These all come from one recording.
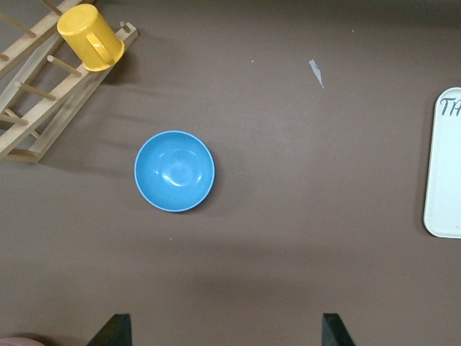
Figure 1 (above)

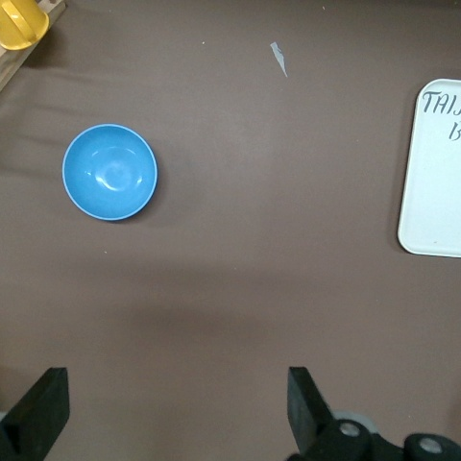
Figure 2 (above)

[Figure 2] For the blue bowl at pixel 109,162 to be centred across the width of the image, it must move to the right.
